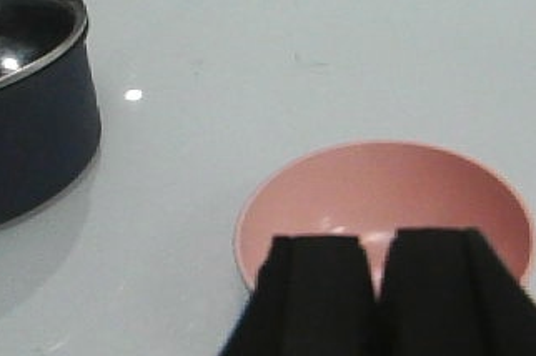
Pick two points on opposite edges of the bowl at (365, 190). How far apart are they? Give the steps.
Physical size ≈ 13.1 cm
Opposite edges: (240, 215), (530, 215)
Apparent size = 530 - 240 = 290 px
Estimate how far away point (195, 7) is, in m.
0.703
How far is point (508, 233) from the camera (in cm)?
37.3
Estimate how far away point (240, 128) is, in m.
0.539
